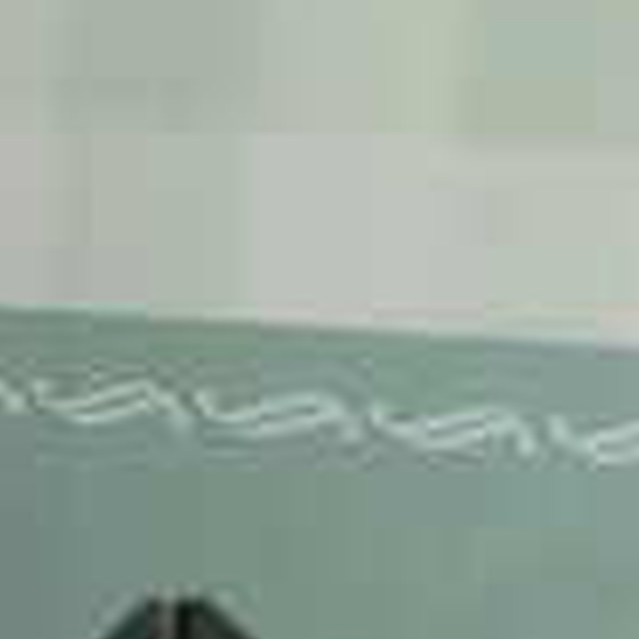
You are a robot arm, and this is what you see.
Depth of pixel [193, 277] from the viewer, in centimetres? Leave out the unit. 33.4
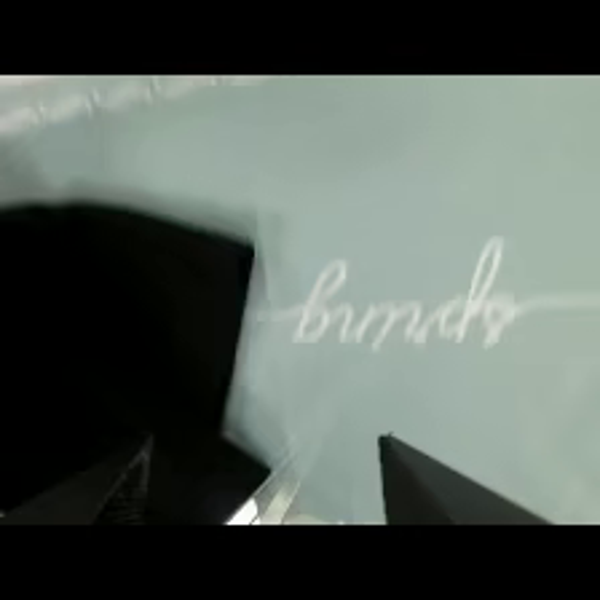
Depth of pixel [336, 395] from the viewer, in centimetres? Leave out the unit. 30.1
